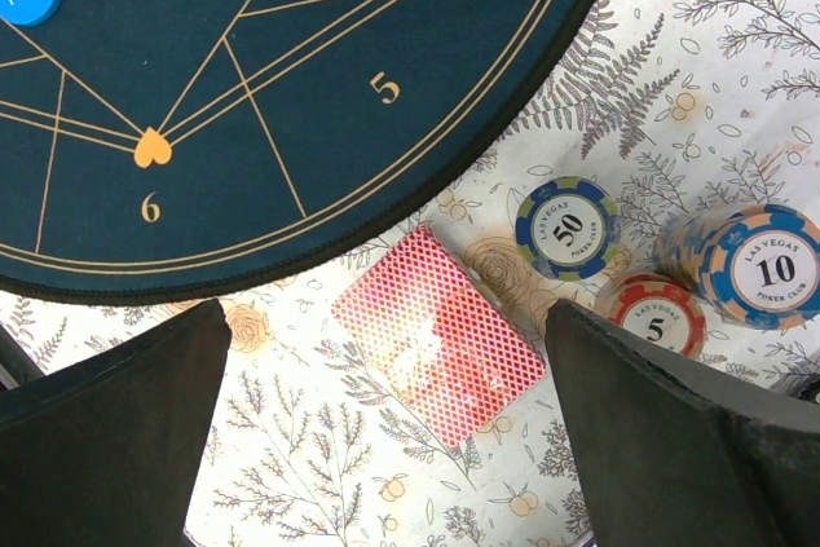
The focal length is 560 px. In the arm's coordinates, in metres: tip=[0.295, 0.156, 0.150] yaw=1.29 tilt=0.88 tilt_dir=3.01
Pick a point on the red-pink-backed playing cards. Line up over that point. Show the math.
Red-pink-backed playing cards: pixel (437, 348)
Going straight down, the gripper lands at: (434, 277)
Offset right in the image ≈ 0.002 m
Offset up in the image ≈ -0.035 m
Image right, in the arm's axes = (cos(yaw), sin(yaw)) = (cos(1.29), sin(1.29)) = (0.277, 0.961)
Image up, in the arm's axes = (-sin(yaw), cos(yaw)) = (-0.961, 0.277)
Move = offset right * image right + offset up * image up = 0.002 * (0.277, 0.961) + (-0.035) * (-0.961, 0.277) = (0.034, -0.008) m
Target = tip + move = (0.295, 0.156) + (0.034, -0.008) = (0.329, 0.148) m
Length of the move = sqrt(0.034^2 + (-0.008)^2) = 0.035 m
Lined up to begin with (within 0.02 m)? 0.035 >= 0.02, so no
